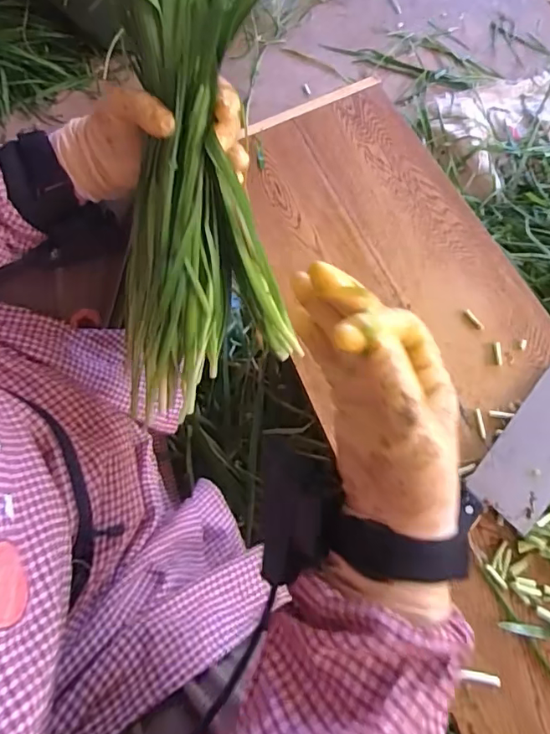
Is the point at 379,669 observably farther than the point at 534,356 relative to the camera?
No

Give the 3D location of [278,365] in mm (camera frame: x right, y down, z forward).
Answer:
(9, -20, 767)

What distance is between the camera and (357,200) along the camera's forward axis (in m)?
0.638

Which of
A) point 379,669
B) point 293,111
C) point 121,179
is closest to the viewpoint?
point 379,669

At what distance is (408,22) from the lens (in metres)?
0.966

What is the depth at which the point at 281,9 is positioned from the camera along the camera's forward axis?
0.997m

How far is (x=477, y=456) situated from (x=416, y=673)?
319 mm

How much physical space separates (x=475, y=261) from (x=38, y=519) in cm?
52.7

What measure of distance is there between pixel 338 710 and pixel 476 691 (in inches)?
12.49

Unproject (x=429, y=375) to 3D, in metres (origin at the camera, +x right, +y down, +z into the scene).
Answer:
(0.088, -0.001, 0.277)

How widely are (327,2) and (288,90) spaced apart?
0.310 metres

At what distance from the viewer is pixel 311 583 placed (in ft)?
1.001

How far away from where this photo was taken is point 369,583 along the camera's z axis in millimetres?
296

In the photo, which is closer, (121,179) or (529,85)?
(121,179)

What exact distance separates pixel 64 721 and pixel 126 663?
42mm

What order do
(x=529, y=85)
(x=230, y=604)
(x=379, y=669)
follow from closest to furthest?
(x=379, y=669)
(x=230, y=604)
(x=529, y=85)

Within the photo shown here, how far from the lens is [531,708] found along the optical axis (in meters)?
0.521

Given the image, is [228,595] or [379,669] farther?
[228,595]

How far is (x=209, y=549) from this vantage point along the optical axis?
548 mm

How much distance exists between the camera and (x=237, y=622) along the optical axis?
45.2 centimetres

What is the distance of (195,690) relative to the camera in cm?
40.5

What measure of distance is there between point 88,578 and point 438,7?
1.257 metres

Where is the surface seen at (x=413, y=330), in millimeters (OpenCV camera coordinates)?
(77, -25, 268)
